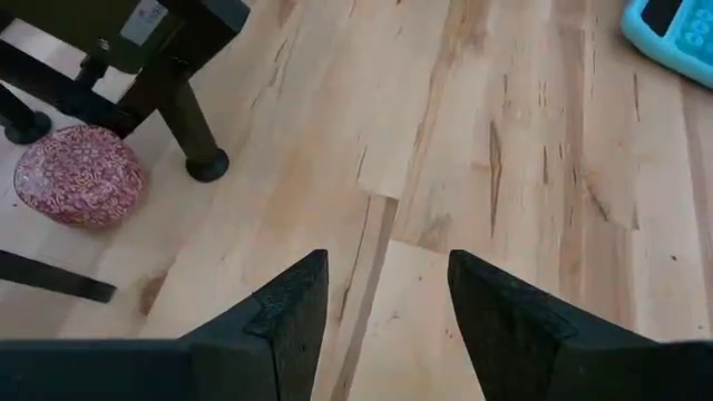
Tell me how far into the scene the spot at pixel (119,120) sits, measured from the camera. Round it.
Approximately 22 centimetres.
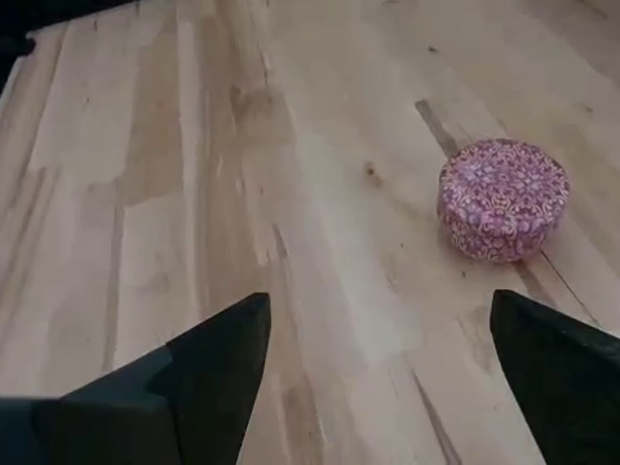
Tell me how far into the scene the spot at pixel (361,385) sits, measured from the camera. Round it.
Approximately 20 centimetres.
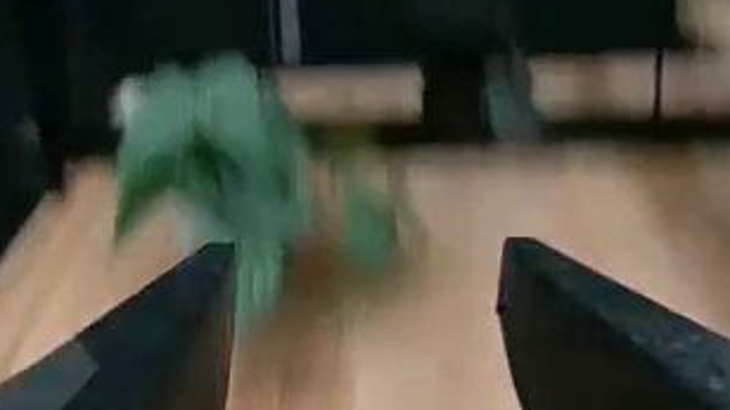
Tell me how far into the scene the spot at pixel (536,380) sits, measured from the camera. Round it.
Approximately 10 centimetres.
